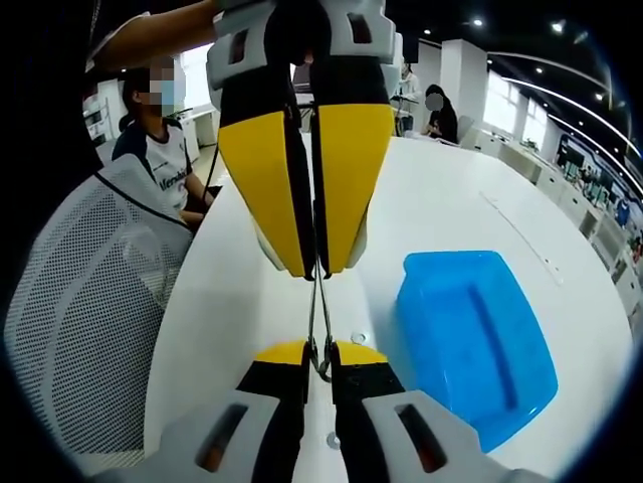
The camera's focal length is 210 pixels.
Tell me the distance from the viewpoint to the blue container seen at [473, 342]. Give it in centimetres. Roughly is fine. 15 centimetres
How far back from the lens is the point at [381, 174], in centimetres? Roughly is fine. 42 centimetres
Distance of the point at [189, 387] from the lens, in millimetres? 120 millimetres
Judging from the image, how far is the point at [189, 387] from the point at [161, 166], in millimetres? 714 millimetres
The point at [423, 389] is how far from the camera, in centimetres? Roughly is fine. 12 centimetres
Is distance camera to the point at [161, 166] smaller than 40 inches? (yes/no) yes
